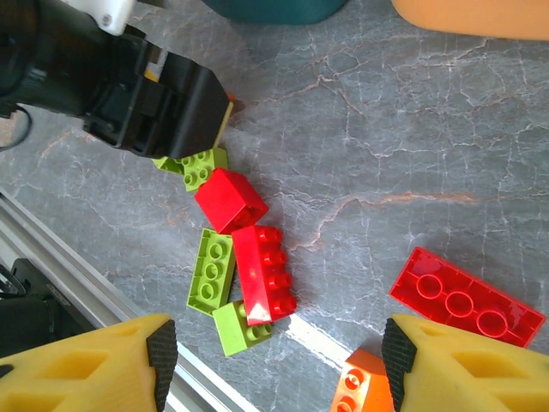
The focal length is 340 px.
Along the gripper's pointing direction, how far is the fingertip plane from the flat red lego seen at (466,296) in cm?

6.3 centimeters

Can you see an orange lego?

yes

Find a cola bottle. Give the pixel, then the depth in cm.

cola bottle not visible

